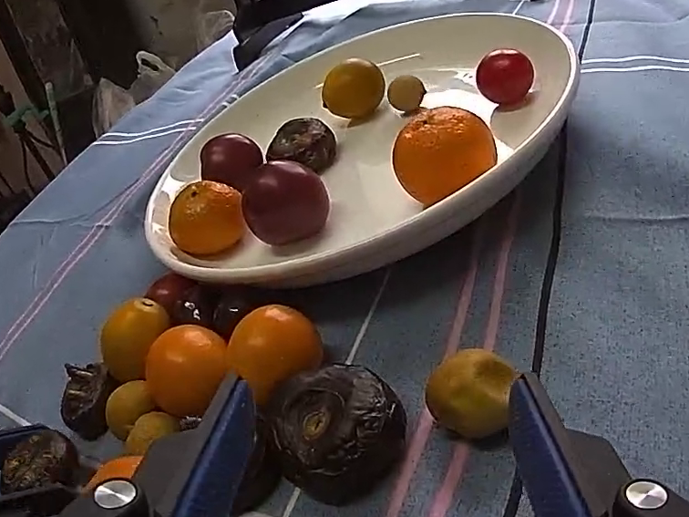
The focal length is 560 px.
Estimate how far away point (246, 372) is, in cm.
19.1
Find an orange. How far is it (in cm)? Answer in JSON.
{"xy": [443, 151], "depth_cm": 23.0}
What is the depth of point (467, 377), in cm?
15.9
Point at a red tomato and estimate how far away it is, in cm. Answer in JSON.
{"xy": [504, 73], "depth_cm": 28.6}
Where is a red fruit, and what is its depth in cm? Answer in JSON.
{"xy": [286, 201], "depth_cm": 25.5}
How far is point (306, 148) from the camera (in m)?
0.32
